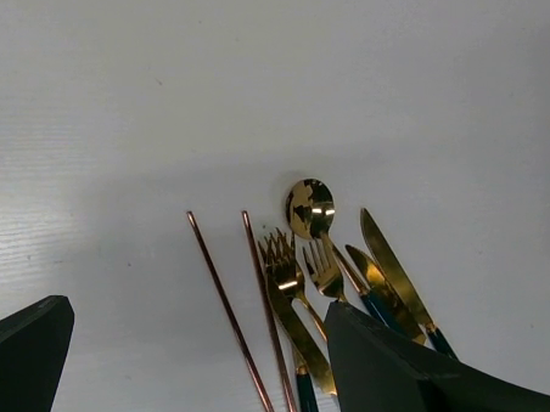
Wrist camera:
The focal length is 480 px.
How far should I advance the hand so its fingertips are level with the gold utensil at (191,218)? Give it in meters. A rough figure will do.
About 0.15 metres
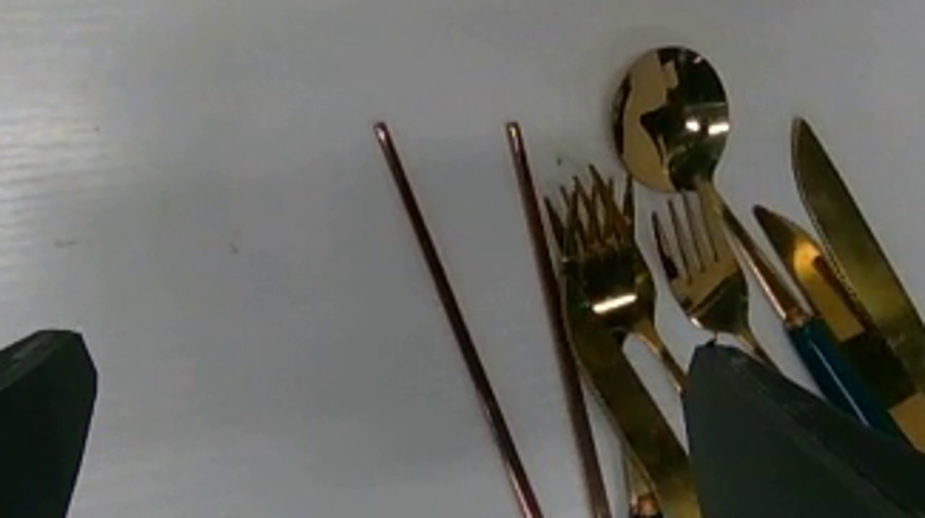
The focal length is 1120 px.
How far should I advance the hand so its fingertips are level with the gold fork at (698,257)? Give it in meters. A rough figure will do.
About 0.14 metres
